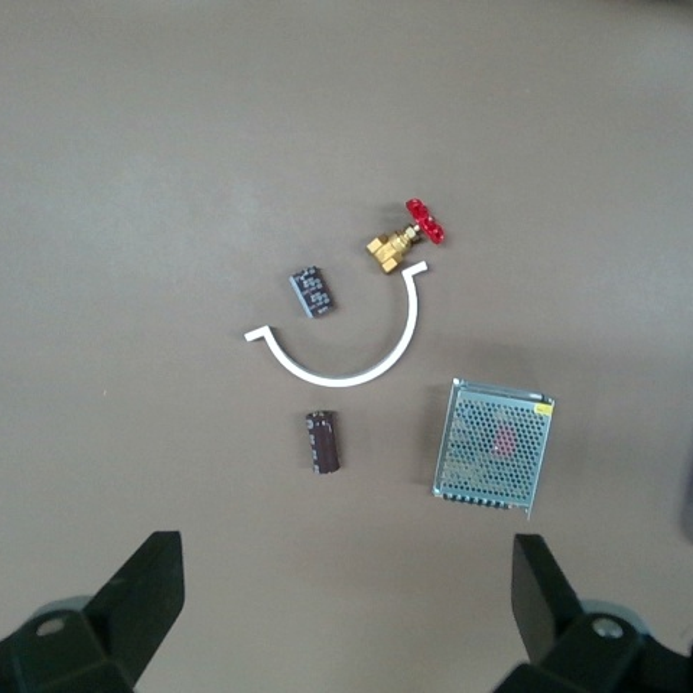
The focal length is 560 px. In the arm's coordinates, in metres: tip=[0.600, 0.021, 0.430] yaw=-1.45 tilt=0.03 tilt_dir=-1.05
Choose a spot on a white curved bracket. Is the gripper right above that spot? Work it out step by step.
White curved bracket: at (380, 368)
Going straight down, the gripper lands at: (363, 382)
Offset right in the image ≈ 0.018 m
Offset up in the image ≈ 0.013 m
Image right, in the arm's axes = (cos(yaw), sin(yaw)) = (cos(-1.45), sin(-1.45)) = (0.121, -0.993)
Image up, in the arm's axes = (-sin(yaw), cos(yaw)) = (0.993, 0.121)
Move = offset right × image right + offset up × image up = 0.018 × (0.121, -0.993) + 0.013 × (0.993, 0.121) = (0.015, -0.016) m
Goal = tip + move = (0.600, 0.021) + (0.015, -0.016) = (0.615, 0.005) m
Distance to move = √(0.015² + (-0.016)²) = 0.022 m
Lined up (within 0.02 m)? 0.022 ≥ 0.02, so no
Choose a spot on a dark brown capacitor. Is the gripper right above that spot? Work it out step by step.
Dark brown capacitor: at (322, 436)
Going straight down, the gripper lands at: (363, 382)
Offset right in the image ≈ -0.044 m
Offset up in the image ≈ -0.058 m
Image right, in the arm's axes = (cos(yaw), sin(yaw)) = (cos(-1.45), sin(-1.45)) = (0.121, -0.993)
Image up, in the arm's axes = (-sin(yaw), cos(yaw)) = (0.993, 0.121)
Move = offset right × image right + offset up × image up = -0.044 × (0.121, -0.993) + (-0.058) × (0.993, 0.121) = (-0.063, 0.037) m
Goal = tip + move = (0.600, 0.021) + (-0.063, 0.037) = (0.537, 0.058) m
Distance to move = √((-0.063)² + 0.037²) = 0.073 m
Lined up (within 0.02 m)? 0.073 ≥ 0.02, so no
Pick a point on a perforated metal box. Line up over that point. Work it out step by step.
Perforated metal box: at (495, 433)
Going straight down, the gripper lands at: (363, 382)
Offset right in the image ≈ 0.134 m
Offset up in the image ≈ -0.055 m
Image right, in the arm's axes = (cos(yaw), sin(yaw)) = (cos(-1.45), sin(-1.45)) = (0.121, -0.993)
Image up, in the arm's axes = (-sin(yaw), cos(yaw)) = (0.993, 0.121)
Move = offset right × image right + offset up × image up = 0.134 × (0.121, -0.993) + (-0.055) × (0.993, 0.121) = (-0.038, -0.140) m
Goal = tip + move = (0.600, 0.021) + (-0.038, -0.140) = (0.562, -0.119) m
Distance to move = √((-0.038)² + (-0.140)²) = 0.145 m
Lined up before moving (within 0.02 m)? 0.145 ≥ 0.02, so no
